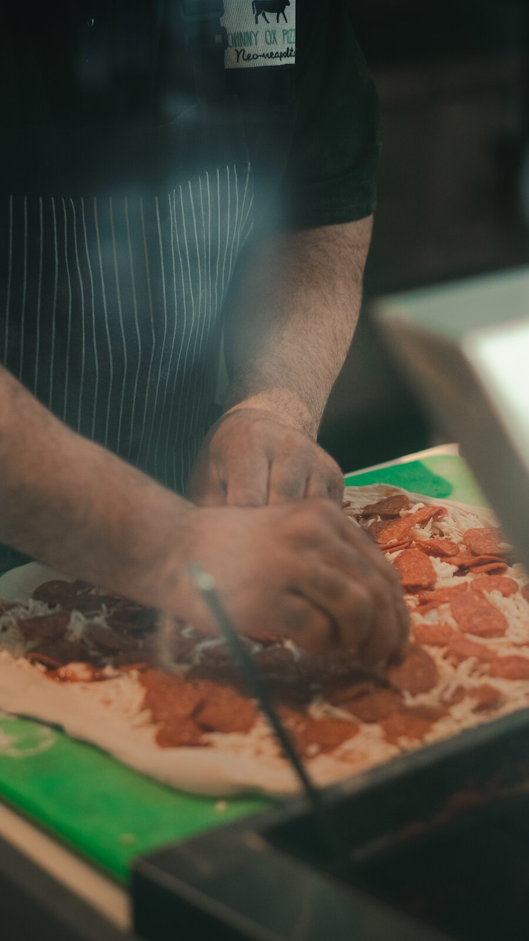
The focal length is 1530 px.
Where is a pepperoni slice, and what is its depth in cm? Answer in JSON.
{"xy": [317, 731], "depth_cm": 93.7}
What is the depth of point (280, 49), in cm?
133.5
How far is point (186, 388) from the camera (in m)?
1.400
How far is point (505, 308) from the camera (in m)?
0.693
